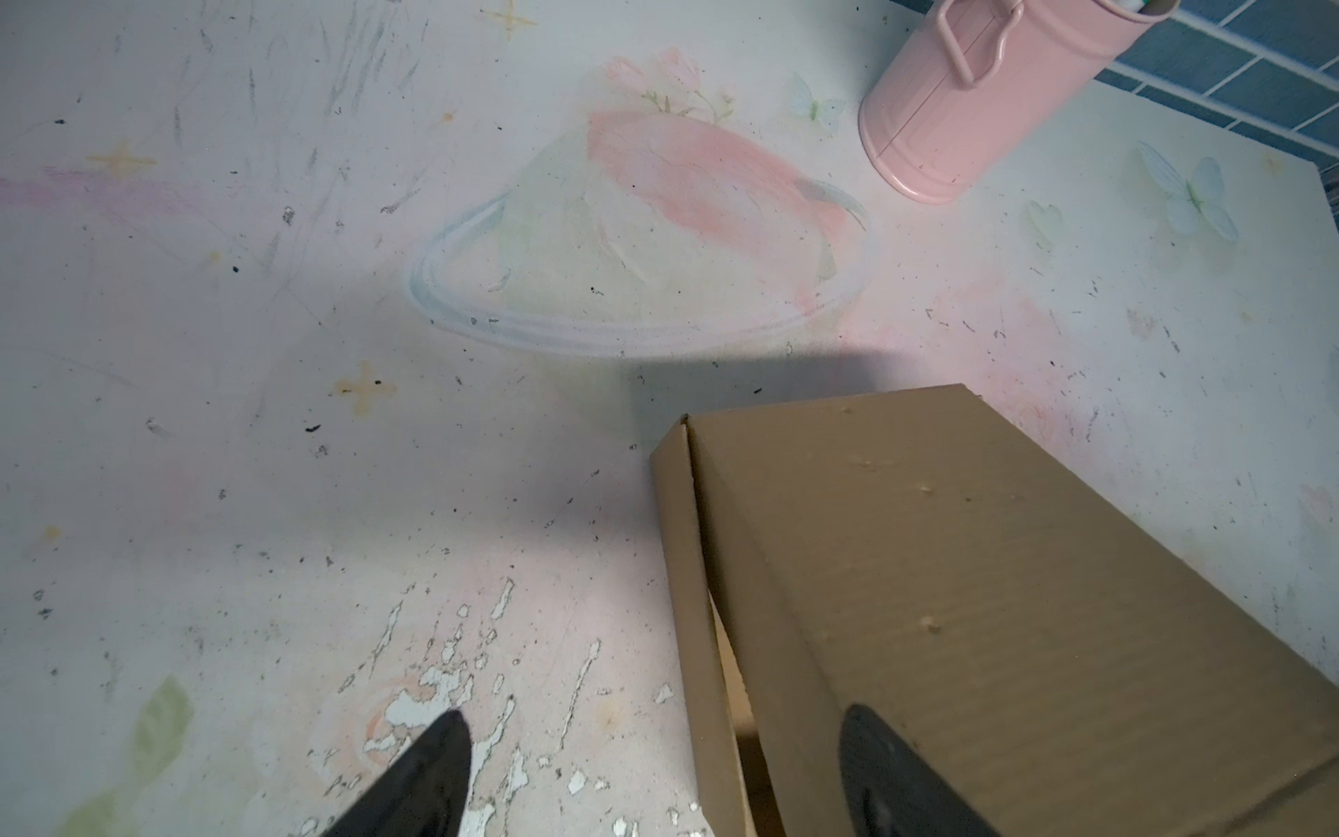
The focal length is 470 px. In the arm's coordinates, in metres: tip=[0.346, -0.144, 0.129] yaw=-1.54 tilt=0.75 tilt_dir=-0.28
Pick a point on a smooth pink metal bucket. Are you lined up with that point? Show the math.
Smooth pink metal bucket: pixel (963, 108)
Going straight down, the gripper lands at: (569, 649)
Offset right in the image ≈ 0.204 m
Offset up in the image ≈ 0.271 m
Image right, in the arm's axes = (cos(yaw), sin(yaw)) = (cos(-1.54), sin(-1.54)) = (0.031, -1.000)
Image up, in the arm's axes = (-sin(yaw), cos(yaw)) = (1.000, 0.031)
Move = offset right × image right + offset up × image up = 0.204 × (0.031, -1.000) + 0.271 × (1.000, 0.031) = (0.277, -0.196) m
Goal = tip + move = (0.346, -0.144) + (0.277, -0.196) = (0.623, -0.340) m
Length of the move = √(0.277² + (-0.196)²) = 0.339 m
Lined up (within 0.02 m)? 0.339 ≥ 0.02, so no
